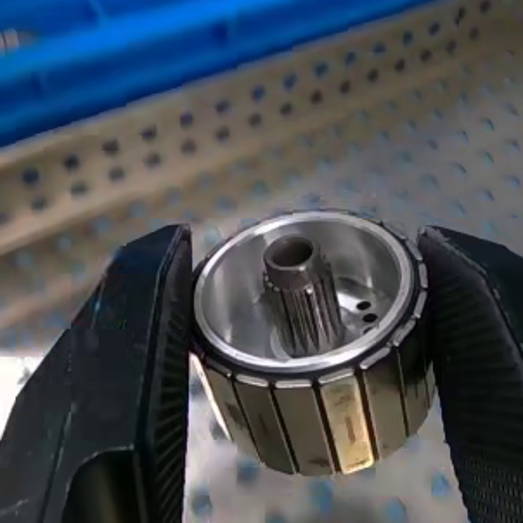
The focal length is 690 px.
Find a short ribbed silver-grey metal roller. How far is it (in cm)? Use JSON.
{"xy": [312, 354], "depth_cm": 8.8}
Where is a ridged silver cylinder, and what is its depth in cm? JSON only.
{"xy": [300, 293], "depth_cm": 8.5}
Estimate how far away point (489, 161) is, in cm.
26.8
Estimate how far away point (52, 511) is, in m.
0.053
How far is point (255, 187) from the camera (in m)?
0.256
